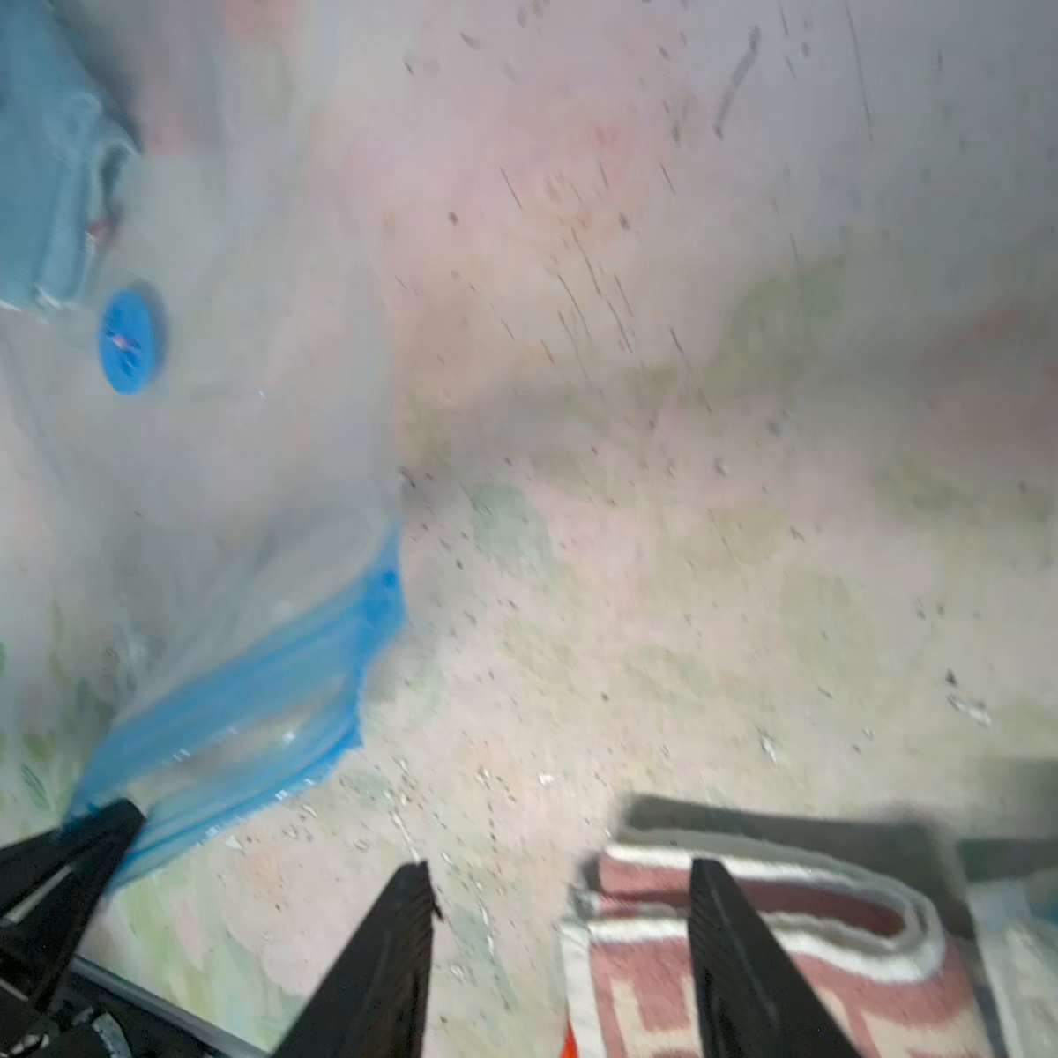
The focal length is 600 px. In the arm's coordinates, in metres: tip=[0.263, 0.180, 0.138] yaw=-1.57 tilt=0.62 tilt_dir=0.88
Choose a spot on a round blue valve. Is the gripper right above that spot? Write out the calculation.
Round blue valve: pixel (127, 321)
Where the gripper would land: (724, 677)
Error right in the picture: about -0.356 m
Error up in the picture: about 0.153 m
Picture right, in the arm's axes = (cos(yaw), sin(yaw)) = (cos(-1.57), sin(-1.57)) = (0.001, -1.000)
Picture up, in the arm's axes = (-sin(yaw), cos(yaw)) = (1.000, 0.001)
Move = error right * picture right + error up * picture up = -0.356 * (0.001, -1.000) + 0.153 * (1.000, 0.001) = (0.153, 0.356) m
New position = tip + move = (0.263, 0.180) + (0.153, 0.356) = (0.416, 0.536) m
Distance to move = sqrt(0.153^2 + 0.356^2) = 0.387 m
Lined up (within 0.02 m)? 0.387 >= 0.02, so no
